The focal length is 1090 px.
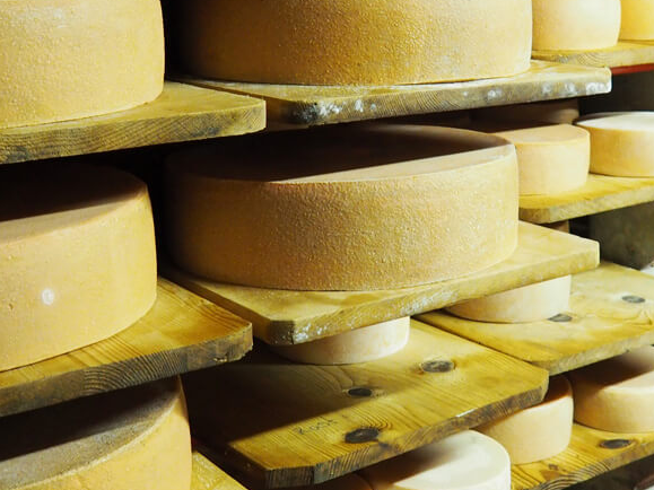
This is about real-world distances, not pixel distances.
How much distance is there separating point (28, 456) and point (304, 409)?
0.52 metres

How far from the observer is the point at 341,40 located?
61.3 inches

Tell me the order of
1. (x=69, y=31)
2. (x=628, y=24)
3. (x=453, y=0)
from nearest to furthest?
(x=69, y=31) < (x=453, y=0) < (x=628, y=24)

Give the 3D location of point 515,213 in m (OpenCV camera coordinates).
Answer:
(0.31, -0.05, 1.78)

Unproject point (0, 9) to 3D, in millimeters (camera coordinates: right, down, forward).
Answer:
(-375, -272, 1261)

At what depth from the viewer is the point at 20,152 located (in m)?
1.26

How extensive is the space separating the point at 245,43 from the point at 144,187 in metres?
0.26

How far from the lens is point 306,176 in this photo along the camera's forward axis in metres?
1.62

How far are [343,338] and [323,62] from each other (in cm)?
62

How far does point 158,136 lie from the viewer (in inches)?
53.1

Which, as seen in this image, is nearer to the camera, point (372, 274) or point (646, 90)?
point (372, 274)

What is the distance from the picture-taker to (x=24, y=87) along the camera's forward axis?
1297mm

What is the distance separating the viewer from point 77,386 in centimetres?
137

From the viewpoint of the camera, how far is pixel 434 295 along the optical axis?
161 cm

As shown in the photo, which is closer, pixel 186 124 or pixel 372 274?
pixel 186 124

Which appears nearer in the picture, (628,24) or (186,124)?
(186,124)

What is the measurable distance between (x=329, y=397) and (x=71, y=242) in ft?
2.18

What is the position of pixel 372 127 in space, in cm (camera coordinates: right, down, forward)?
(9, -23, 207)

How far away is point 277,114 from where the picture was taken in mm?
1489

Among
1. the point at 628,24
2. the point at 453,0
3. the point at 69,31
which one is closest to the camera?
the point at 69,31

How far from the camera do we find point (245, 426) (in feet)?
5.98

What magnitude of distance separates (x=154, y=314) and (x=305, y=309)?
8.3 inches

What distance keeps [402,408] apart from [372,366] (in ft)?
0.63
